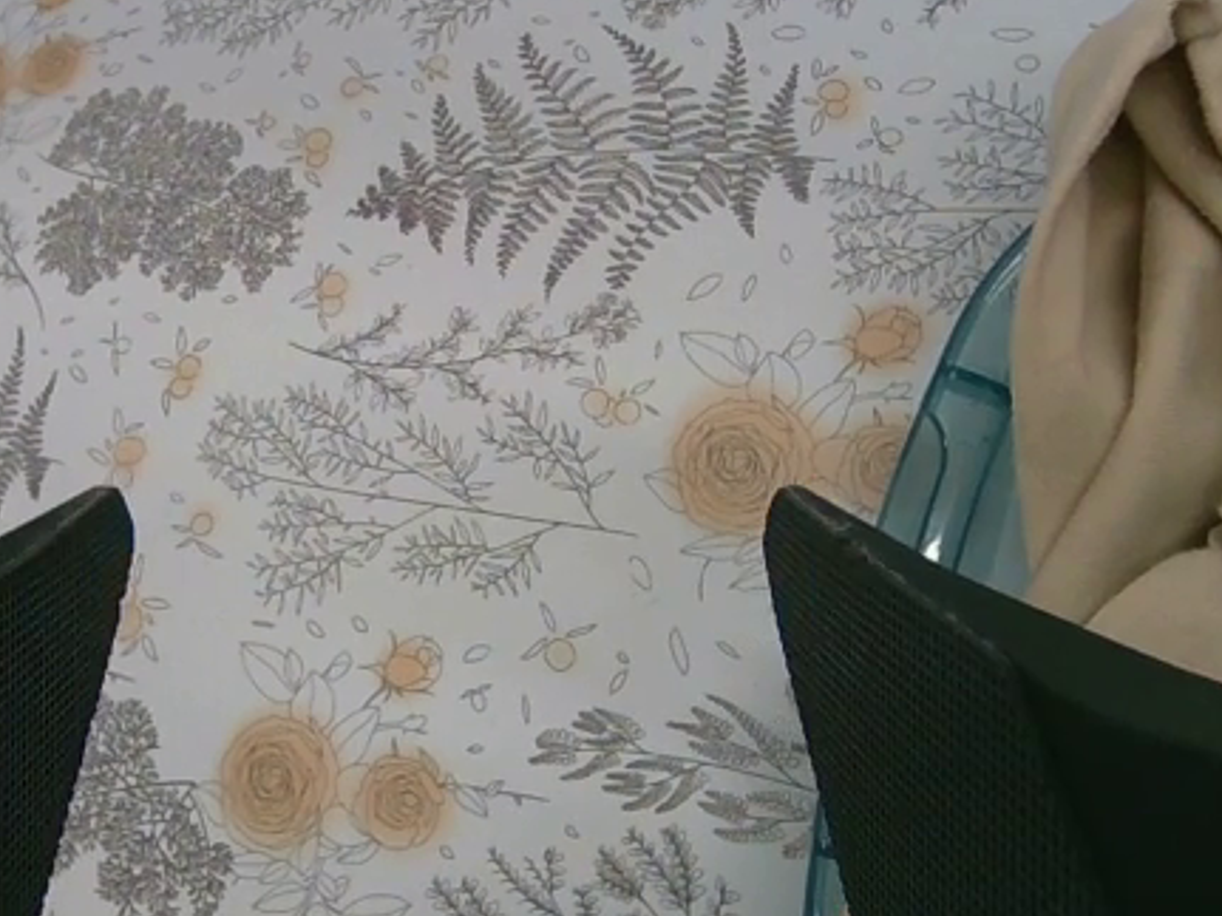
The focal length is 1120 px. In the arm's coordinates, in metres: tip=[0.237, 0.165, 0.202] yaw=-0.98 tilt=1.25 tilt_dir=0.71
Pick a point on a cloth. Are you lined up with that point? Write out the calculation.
Cloth: pixel (1186, 443)
Spot straight below the gripper: (674, 659)
Error right in the image ~ 0.106 m
Error up in the image ~ 0.018 m
Image right, in the arm's axes = (cos(yaw), sin(yaw)) = (cos(-0.98), sin(-0.98)) = (0.557, -0.830)
Image up, in the arm's axes = (-sin(yaw), cos(yaw)) = (0.830, 0.557)
Move = error right * image right + error up * image up = 0.106 * (0.557, -0.830) + 0.018 * (0.830, 0.557) = (0.074, -0.078) m
Target = tip + move = (0.237, 0.165) + (0.074, -0.078) = (0.311, 0.087) m
Distance to move = sqrt(0.074**2 + (-0.078)**2) = 0.108 m
Lined up (within 0.02 m)? 0.108 >= 0.02, so no
